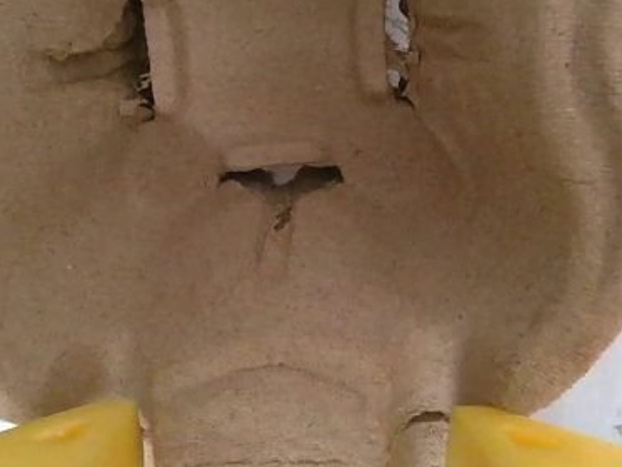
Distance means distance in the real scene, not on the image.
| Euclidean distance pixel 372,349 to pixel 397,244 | 20 mm |
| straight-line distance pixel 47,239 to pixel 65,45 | 28 mm |
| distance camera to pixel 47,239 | 95 mm |
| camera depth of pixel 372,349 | 92 mm |
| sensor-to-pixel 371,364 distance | 90 mm |
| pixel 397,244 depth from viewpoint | 104 mm |
